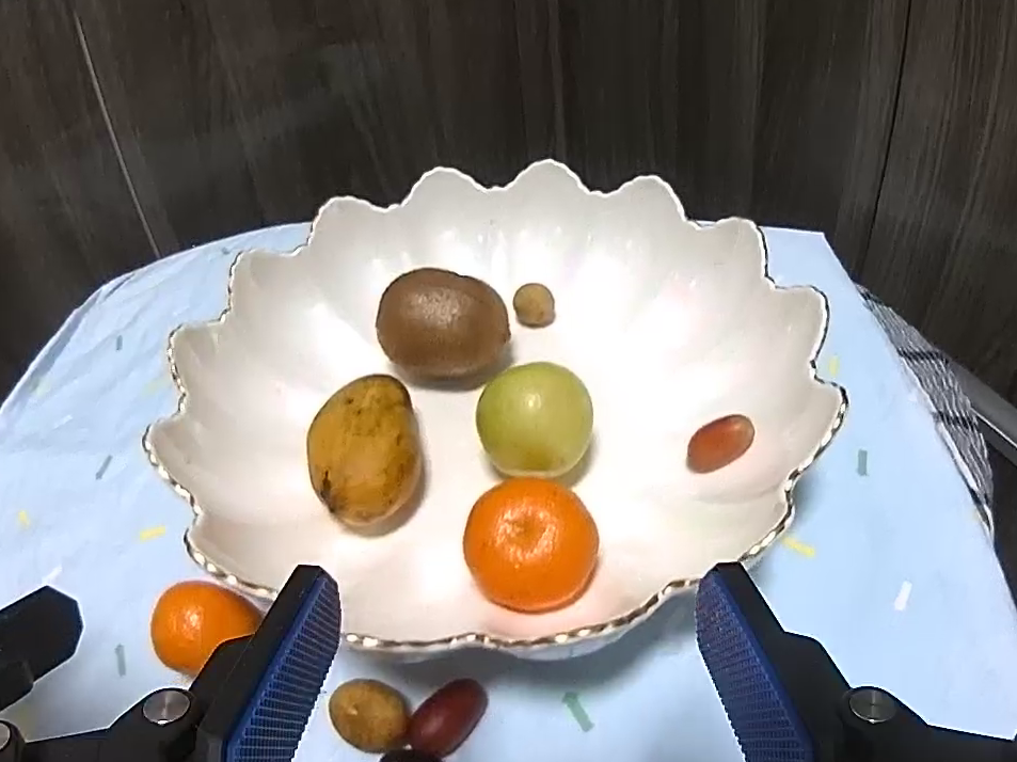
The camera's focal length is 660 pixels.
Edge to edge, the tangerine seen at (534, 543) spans 4.6cm.
